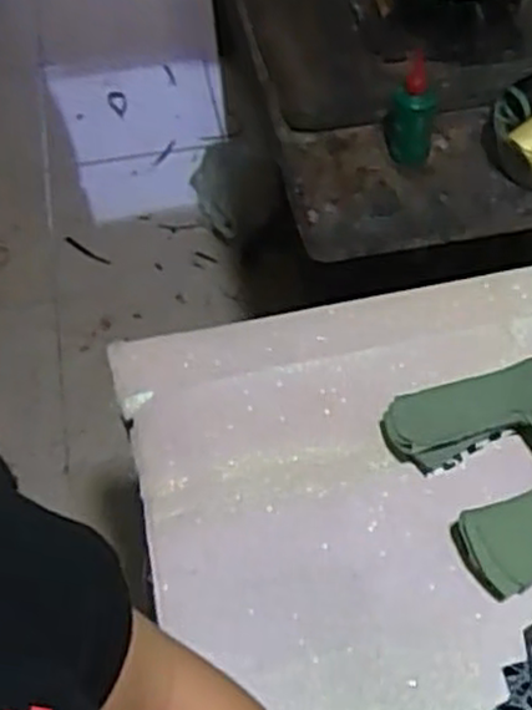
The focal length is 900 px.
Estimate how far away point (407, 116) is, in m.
0.874
